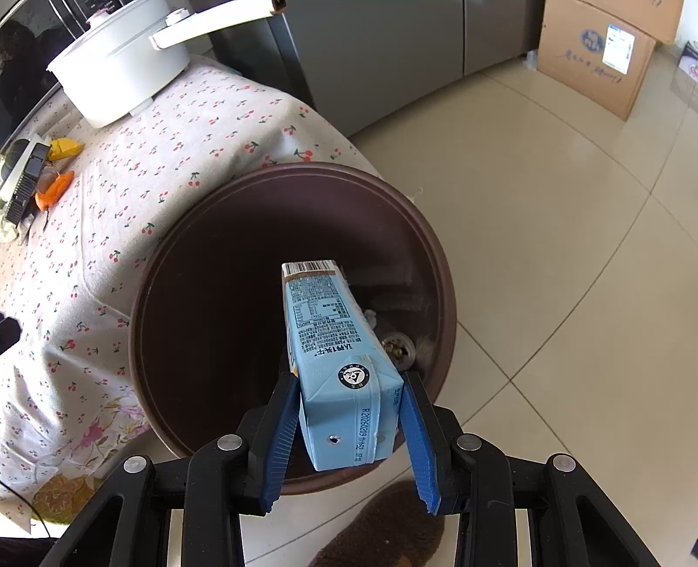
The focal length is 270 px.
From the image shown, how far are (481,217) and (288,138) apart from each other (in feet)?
1.14

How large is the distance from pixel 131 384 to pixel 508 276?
1.765 ft

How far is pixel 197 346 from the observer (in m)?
0.28

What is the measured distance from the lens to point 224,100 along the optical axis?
11.47 inches

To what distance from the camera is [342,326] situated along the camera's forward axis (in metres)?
0.14

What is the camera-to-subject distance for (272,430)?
0.281 ft

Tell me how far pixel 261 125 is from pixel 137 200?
152mm

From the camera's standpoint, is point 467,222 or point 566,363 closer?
point 566,363

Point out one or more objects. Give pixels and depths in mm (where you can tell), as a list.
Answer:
- round brown trash bin [175,271]: 252 mm
- can [397,345]
- light blue milk carton [332,332]: 132 mm

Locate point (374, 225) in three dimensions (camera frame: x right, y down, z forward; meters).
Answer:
(0.025, -0.059, 0.261)

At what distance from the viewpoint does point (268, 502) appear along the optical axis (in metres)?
0.06

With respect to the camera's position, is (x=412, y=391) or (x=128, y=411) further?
(x=128, y=411)

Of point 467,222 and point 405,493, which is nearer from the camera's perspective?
point 405,493

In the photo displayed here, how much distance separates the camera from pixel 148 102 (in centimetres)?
34.2

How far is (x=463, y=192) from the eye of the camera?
48.3 cm

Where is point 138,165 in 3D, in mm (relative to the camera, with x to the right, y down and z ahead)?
(-254, -155, 284)

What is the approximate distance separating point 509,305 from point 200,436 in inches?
16.33

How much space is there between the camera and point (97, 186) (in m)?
0.30
